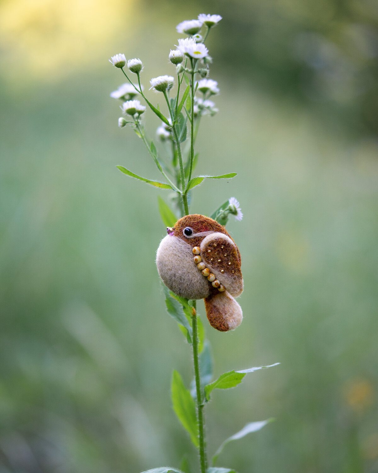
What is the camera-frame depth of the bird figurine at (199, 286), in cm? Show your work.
Opposite edges: (213, 219), (213, 327)
Physical size across the view ~ 5.7 cm
Size in pixels = 327 - 219 = 108 px
Focal length ~ 2590 px
Depth = focal length * physical size / size in pixels = 2590 * 5.7 / 108 = 136.7 cm
